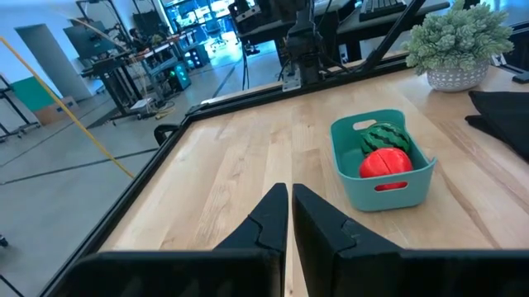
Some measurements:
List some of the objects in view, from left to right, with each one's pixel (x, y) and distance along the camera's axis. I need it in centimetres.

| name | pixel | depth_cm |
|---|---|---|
| green board | [28, 91] | 495.9 |
| cardboard box | [52, 113] | 519.2 |
| black computer monitor | [88, 44] | 355.7 |
| black computer monitor | [149, 23] | 440.7 |
| black computer tower | [179, 73] | 472.3 |
| black computer tower | [197, 55] | 505.6 |
| teal plastic basket | [348, 154] | 41.4 |
| red toy fruit | [383, 161] | 30.4 |
| green toy watermelon | [384, 134] | 34.1 |
| potted green plant | [455, 49] | 43.8 |
| black cloth | [504, 116] | 35.2 |

